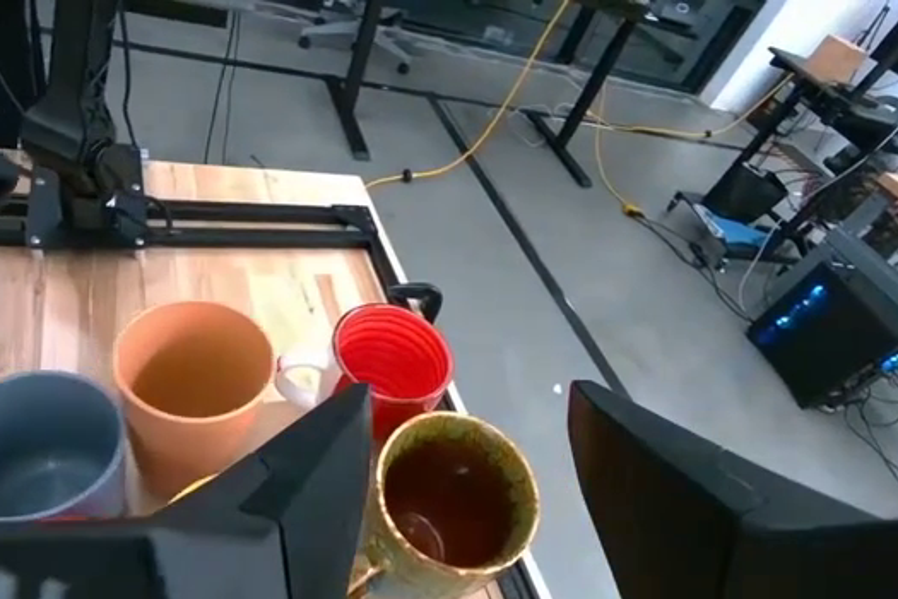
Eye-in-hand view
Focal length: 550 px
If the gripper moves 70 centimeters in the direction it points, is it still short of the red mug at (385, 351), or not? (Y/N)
N

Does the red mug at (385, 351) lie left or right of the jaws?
left

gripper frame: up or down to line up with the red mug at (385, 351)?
down

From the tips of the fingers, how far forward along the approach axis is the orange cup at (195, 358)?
about 22.4 centimeters

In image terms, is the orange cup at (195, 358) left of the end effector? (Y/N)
Y

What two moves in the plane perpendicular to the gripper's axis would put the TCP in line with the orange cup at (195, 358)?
left 15.8 centimeters / down 9.8 centimeters

